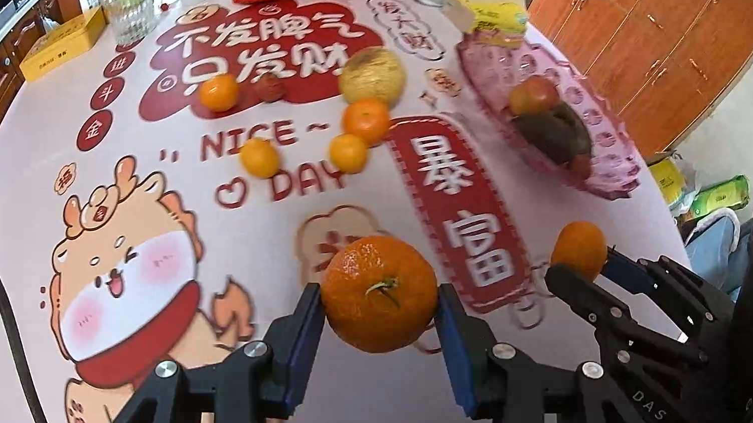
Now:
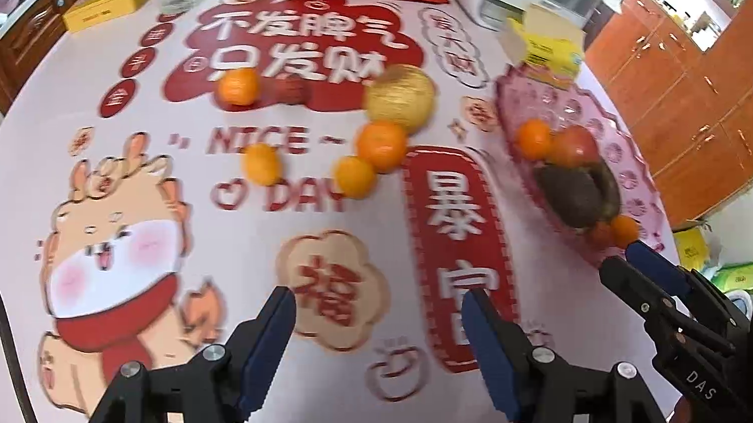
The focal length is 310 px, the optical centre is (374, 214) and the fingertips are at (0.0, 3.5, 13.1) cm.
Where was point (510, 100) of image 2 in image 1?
[472, 63]
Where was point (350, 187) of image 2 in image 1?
[347, 163]
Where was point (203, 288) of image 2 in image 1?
[226, 288]
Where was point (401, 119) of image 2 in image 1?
[380, 94]
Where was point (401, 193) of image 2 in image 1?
[393, 162]
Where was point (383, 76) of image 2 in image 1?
[352, 61]
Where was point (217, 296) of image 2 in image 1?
[244, 292]
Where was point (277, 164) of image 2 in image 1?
[273, 155]
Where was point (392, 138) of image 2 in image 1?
[377, 112]
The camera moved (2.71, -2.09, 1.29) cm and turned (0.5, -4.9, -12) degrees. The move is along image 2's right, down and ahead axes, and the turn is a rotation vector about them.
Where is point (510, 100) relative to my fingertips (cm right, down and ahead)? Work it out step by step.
Match in image 1: (472, 63)
Lens distortion: noticeable, but triangulation still works here
With the camera's turn undone = (472, 63) rotated by (-0.5, 4.9, 12) degrees = (532, 88)
Disparity in x = 532 - 510 = 22 px
Pixels from centre = 532 - 374 = 158 px
Depth = (focal length · move right - pixels from centre · move ahead) / disparity = (310 · 2.71 - 158 · 1.29) / 22 = (840.1 - 203.82) / 22 = 636.28 / 22 = 28.9 cm
Right of the camera ≈ 14.3 cm
Down from the camera ≈ -12.1 cm
From the fingertips = (right, down, depth) - fingertips = (14.3, -12.1, 28.9) - (0.0, 3.5, 13.1) = (14.3, -15.6, 15.8) cm
Between the fingers? no
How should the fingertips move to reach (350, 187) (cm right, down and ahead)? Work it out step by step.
Match in image 1: (347, 163)
Lens distortion: small
With the camera's turn undone = (347, 163) rotated by (-0.5, 4.9, 12) degrees = (384, 164)
Disparity in x = 384 - 350 = 34 px
Pixels from centre = 384 - 374 = 10 px
Depth = (focal length · move right - pixels from centre · move ahead) / disparity = (310 · 2.71 - 10 · 1.29) / 34 = (840.1 - 12.9) / 34 = 827.2 / 34 = 24.3 cm
Right of the camera = (x - centre x) · depth / focal length = (350 - 374) · 24.3 / 310 = -1.9 cm
Down from the camera = (y - centre y) · depth / focal length = (187 - 214) · 24.3 / 310 = -2.1 cm
From the fingertips = (right, down, depth) - fingertips = (-1.9, -2.1, 24.3) - (0.0, 3.5, 13.1) = (-1.9, -5.6, 11.2) cm
Between the fingers? no
